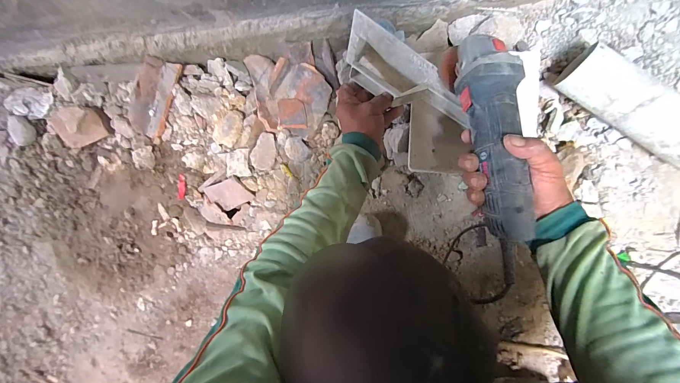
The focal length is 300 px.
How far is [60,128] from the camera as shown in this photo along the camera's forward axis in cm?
70.8

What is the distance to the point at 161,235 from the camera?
705mm

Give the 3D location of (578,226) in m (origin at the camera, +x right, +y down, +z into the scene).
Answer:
(0.263, 0.039, 0.336)

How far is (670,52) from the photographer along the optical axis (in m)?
0.54

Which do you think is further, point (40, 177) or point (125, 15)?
point (40, 177)

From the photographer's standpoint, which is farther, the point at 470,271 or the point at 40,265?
the point at 40,265

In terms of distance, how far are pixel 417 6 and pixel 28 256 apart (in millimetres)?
1051

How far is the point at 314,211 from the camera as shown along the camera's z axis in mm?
392

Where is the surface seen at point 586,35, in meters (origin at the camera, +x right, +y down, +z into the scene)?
(0.455, -0.287, 0.562)

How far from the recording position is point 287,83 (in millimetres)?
661

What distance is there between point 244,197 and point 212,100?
23.0 centimetres

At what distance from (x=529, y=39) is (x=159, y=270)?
918 mm

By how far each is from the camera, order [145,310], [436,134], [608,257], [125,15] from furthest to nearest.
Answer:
1. [145,310]
2. [125,15]
3. [436,134]
4. [608,257]

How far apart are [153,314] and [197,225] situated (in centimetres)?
22.1

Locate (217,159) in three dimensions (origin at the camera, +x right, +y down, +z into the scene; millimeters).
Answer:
(-279, -74, 697)

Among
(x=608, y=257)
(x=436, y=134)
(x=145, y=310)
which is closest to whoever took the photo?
(x=608, y=257)

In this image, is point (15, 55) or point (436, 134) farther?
point (15, 55)

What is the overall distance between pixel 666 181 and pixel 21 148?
4.589 ft

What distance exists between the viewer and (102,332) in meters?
0.70

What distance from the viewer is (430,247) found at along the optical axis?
62.7 cm

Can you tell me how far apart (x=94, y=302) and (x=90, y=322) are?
0.04 metres

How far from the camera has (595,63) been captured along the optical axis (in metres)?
0.50

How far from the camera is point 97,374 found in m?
0.70
